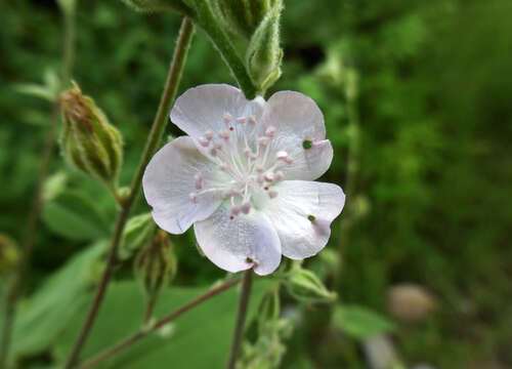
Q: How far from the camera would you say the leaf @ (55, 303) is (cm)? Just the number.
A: 17.2
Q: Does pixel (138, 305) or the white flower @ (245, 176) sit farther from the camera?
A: pixel (138, 305)
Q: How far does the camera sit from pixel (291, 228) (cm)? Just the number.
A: 10.8
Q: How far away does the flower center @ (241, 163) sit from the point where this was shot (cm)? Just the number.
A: 11.3
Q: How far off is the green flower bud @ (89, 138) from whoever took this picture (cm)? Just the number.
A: 11.7
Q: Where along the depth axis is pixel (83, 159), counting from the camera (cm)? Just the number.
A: 11.9
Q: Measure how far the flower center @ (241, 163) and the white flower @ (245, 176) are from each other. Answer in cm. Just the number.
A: 0.2
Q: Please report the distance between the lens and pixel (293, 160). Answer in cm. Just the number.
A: 11.1
